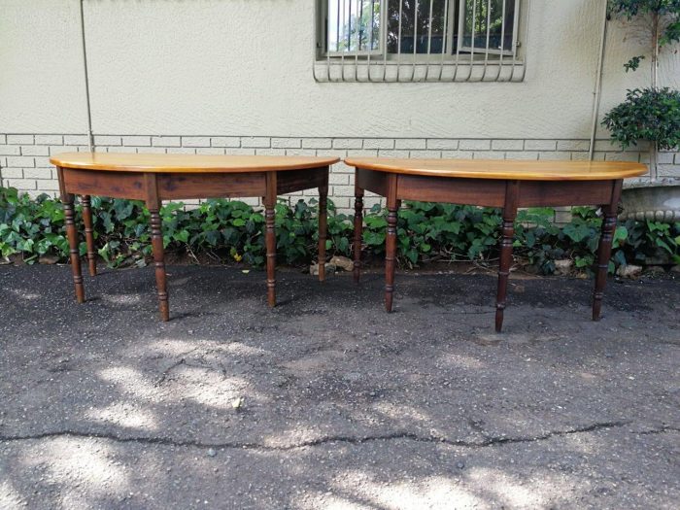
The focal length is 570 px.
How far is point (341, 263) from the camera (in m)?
4.22
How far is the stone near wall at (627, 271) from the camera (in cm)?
405.5
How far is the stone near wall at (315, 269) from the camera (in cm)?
417.2
